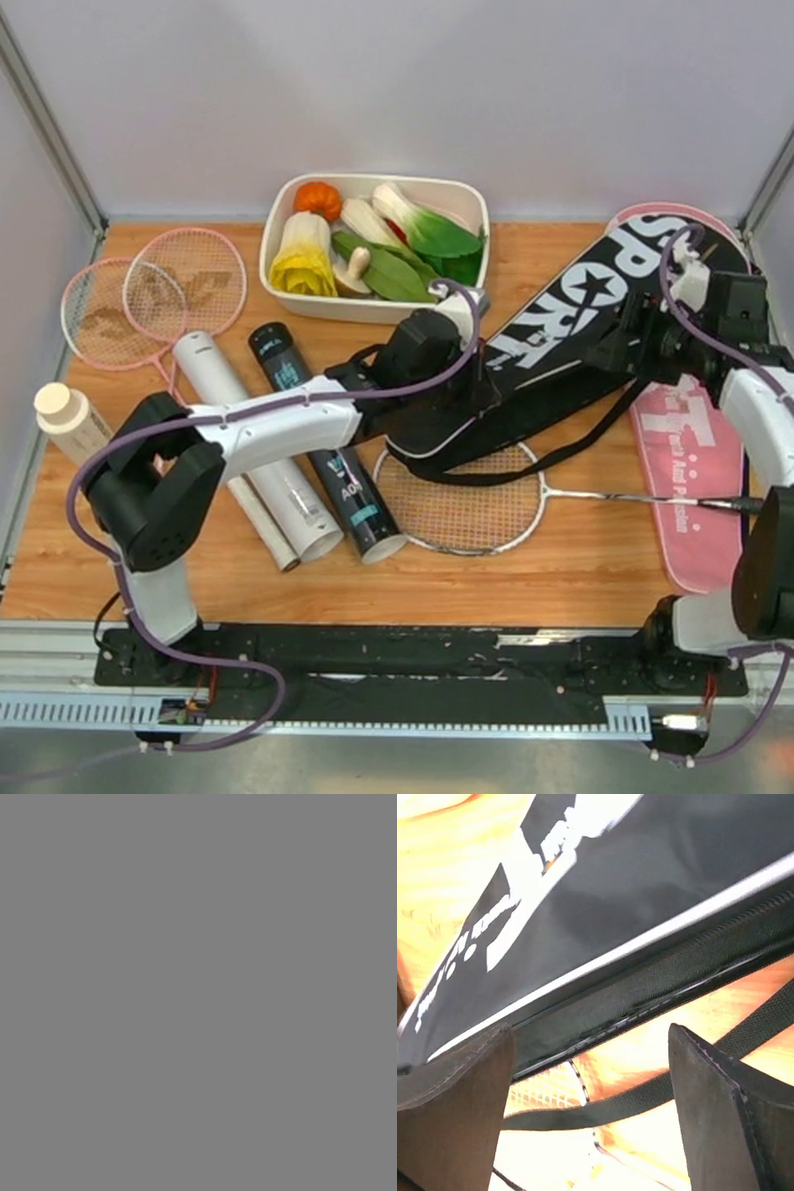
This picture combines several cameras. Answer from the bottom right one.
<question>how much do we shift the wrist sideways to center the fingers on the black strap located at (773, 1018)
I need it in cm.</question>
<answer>right by 10.8 centimetres</answer>
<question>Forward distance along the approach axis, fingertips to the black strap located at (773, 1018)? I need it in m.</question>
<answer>0.034 metres</answer>
